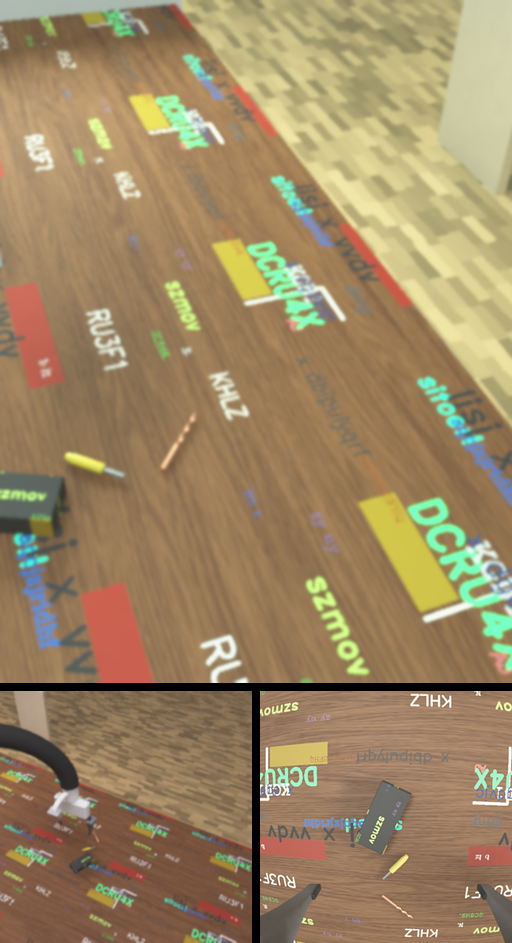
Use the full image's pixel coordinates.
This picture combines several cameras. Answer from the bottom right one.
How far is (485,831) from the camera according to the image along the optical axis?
0.299 meters

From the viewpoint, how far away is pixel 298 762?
1.014ft

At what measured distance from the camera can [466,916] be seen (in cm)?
33.0

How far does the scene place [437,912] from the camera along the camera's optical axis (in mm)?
333

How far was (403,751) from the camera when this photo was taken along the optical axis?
290 mm

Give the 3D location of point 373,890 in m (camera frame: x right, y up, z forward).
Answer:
(-0.020, -0.113, 0.337)

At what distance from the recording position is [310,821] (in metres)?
0.325

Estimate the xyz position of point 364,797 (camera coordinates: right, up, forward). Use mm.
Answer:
(-30, 26, 309)

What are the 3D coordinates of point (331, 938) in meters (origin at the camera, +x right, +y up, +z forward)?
(-0.102, -0.221, 0.369)

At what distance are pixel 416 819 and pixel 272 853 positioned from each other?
0.241m

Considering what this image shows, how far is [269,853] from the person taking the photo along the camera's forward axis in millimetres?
346

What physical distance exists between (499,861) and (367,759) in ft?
0.790

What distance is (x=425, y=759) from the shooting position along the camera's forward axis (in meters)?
0.289

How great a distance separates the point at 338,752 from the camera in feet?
0.985
